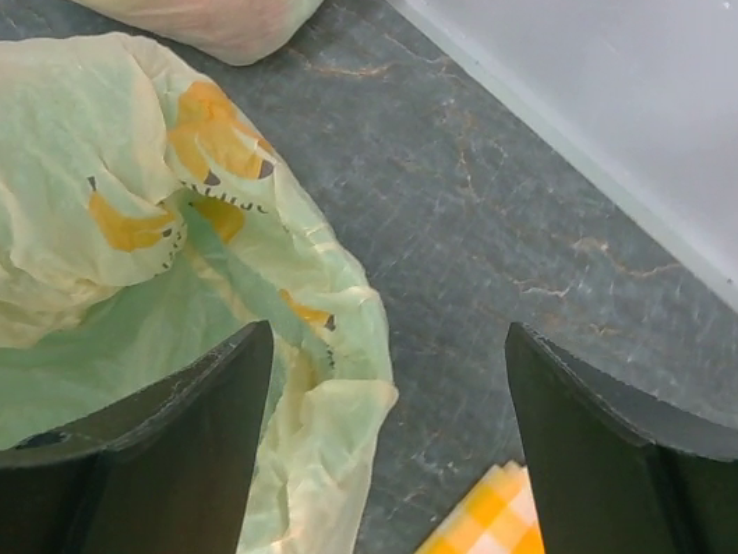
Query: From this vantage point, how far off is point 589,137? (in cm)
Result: 52.3cm
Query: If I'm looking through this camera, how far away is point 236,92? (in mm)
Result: 526mm
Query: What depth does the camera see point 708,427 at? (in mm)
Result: 76mm
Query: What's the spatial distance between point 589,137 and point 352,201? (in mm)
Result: 244mm
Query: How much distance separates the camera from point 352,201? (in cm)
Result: 50.2cm
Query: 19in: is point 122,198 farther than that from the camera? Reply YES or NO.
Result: NO
